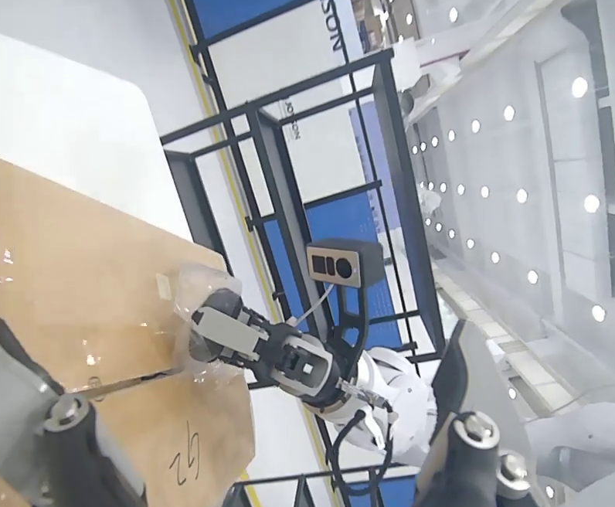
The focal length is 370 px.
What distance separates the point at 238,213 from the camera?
117.62 inches

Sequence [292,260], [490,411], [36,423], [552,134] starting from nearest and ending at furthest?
1. [36,423]
2. [490,411]
3. [292,260]
4. [552,134]

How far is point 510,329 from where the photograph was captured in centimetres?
601.8

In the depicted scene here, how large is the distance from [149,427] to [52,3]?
6.366 feet

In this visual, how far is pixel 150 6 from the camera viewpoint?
2.43 meters

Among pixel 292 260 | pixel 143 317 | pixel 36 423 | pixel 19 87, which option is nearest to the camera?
pixel 36 423

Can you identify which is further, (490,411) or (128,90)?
(128,90)

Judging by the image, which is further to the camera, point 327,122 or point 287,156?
point 327,122

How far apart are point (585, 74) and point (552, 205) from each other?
1.56 metres

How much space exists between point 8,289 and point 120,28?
2.34 metres

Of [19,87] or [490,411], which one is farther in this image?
[19,87]

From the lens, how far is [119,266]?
0.789 feet

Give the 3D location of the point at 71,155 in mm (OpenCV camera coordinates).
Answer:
(-299, -126, 460)

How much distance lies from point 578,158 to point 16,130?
5683mm

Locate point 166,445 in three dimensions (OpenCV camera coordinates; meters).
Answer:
(-0.099, 0.134, 0.237)

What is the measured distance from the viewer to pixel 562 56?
465.1cm

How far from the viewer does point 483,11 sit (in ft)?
16.01

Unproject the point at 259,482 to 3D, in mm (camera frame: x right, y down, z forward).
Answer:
(-253, 1249, 1855)

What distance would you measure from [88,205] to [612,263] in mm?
5702

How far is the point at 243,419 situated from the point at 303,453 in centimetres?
296.5

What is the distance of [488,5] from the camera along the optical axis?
4.80m

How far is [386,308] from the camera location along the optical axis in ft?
10.69

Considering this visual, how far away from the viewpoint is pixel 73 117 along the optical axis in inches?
19.09
